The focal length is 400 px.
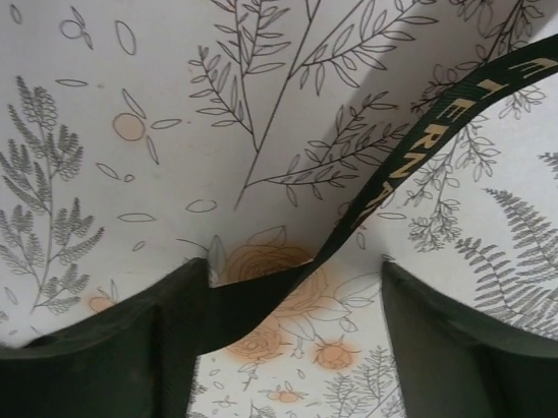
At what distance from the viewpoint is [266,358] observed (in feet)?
0.624

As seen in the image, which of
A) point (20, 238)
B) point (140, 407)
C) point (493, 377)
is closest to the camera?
point (493, 377)

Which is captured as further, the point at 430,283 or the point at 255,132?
the point at 430,283

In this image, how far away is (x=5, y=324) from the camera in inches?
7.32

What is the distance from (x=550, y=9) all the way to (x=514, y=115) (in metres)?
0.027

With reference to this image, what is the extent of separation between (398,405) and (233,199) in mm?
155

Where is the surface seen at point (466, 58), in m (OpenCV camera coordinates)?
(0.049, -0.039, 0.103)

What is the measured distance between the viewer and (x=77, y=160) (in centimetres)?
12.9

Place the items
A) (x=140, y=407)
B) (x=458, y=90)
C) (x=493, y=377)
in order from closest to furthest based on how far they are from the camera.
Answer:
(x=493, y=377)
(x=140, y=407)
(x=458, y=90)

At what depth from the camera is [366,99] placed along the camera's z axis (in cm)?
11.1

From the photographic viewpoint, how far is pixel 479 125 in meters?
0.113

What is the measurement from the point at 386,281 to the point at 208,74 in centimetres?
8.7

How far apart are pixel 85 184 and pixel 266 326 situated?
0.094 metres

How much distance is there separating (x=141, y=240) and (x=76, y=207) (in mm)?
24

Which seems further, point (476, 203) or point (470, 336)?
point (476, 203)

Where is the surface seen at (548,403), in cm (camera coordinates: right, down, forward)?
(3.6, 2.6, 5.1)

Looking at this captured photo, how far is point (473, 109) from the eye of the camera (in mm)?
108

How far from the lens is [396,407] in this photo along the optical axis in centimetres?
21.2

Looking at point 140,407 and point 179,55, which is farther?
point 179,55

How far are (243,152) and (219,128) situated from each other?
0.034ft

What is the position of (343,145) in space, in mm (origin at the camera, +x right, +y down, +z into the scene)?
(20, -19, 120)

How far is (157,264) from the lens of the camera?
0.156 meters

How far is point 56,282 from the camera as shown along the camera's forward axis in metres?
0.166
